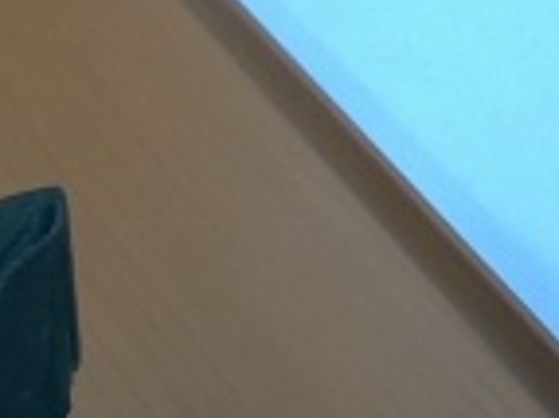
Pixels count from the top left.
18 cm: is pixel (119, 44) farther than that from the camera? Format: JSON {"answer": true}
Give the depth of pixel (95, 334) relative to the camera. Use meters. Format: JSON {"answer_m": 0.197}
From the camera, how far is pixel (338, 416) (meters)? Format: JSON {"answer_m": 0.187}
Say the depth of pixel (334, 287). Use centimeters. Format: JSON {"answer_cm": 20.5}
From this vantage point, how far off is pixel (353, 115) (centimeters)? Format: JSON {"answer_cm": 23.6}
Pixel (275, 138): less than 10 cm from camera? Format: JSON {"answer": false}
